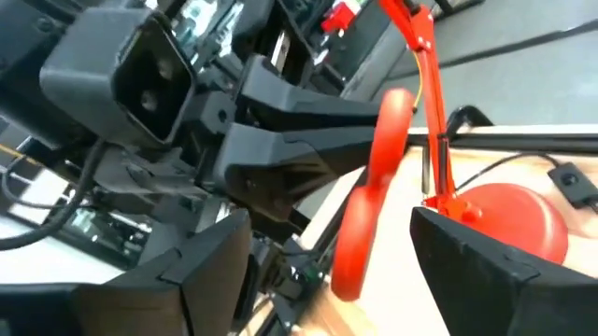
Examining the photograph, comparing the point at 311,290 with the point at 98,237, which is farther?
the point at 98,237

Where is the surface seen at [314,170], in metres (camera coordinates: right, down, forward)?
(0.005, 0.001, 0.143)

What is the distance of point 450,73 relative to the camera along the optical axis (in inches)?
90.63

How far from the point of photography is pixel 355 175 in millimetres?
701

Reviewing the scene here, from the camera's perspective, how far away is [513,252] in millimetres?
71

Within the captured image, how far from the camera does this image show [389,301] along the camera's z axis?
1.440 feet

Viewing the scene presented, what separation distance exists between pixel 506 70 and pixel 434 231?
220.4 centimetres

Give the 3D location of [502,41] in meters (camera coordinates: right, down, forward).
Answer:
(1.344, -0.863, 2.039)

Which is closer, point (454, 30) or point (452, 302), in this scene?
point (452, 302)

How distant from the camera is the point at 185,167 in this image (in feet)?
0.502

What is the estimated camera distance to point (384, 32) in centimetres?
377.1

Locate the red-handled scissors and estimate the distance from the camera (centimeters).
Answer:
(368, 202), 10.8 centimeters

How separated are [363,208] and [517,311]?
0.054 meters

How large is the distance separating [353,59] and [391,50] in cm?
46.7

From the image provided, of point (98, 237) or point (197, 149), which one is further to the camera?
point (98, 237)

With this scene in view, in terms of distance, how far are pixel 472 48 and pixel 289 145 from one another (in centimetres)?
265.1

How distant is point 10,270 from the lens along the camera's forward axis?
265.9 cm

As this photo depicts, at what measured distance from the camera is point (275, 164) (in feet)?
0.456
